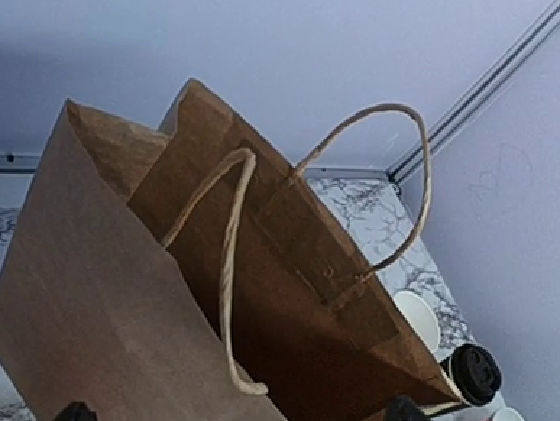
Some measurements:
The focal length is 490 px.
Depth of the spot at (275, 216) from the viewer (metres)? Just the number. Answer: 0.311
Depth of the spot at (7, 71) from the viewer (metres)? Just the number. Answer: 0.443
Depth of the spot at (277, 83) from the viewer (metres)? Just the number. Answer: 0.645
